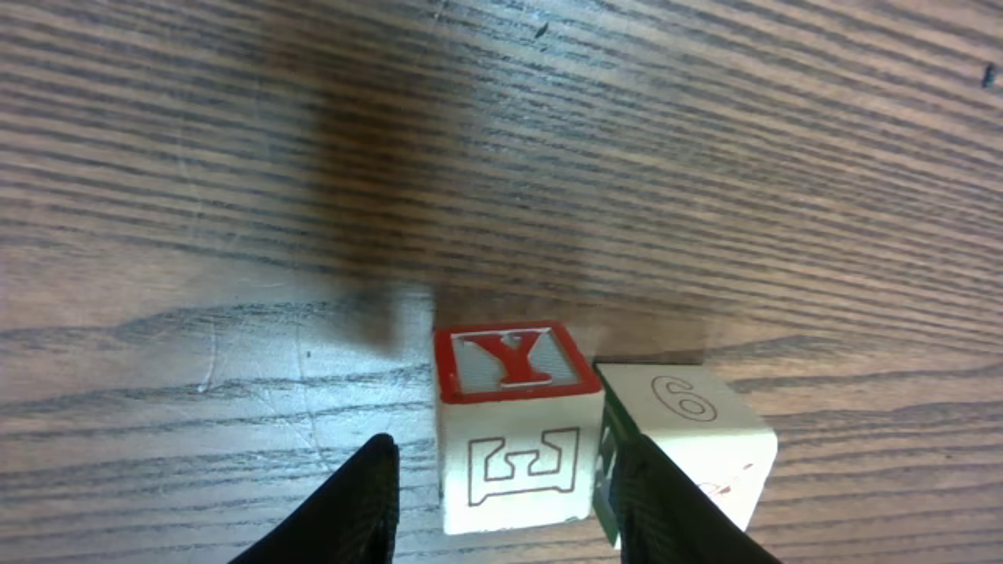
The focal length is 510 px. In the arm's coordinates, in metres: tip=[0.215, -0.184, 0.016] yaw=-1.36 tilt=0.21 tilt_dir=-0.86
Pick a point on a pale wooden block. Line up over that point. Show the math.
Pale wooden block: pixel (521, 386)
Where the gripper would land: (498, 463)
Error right in the image ≈ 0.004 m
Error up in the image ≈ 0.014 m
Image right, in the arm's axes = (cos(yaw), sin(yaw)) = (cos(-1.36), sin(-1.36)) = (0.209, -0.978)
Image up, in the arm's axes = (-sin(yaw), cos(yaw)) = (0.978, 0.209)
Move = error right × image right + error up × image up = 0.004 × (0.209, -0.978) + 0.014 × (0.978, 0.209) = (0.015, -0.001) m
Goal = tip + move = (0.215, -0.184) + (0.015, -0.001) = (0.230, -0.185) m
Distance to move = √(0.015² + (-0.001)²) = 0.015 m
Lined up to begin with (within 0.02 m)? 0.015 < 0.02, so yes
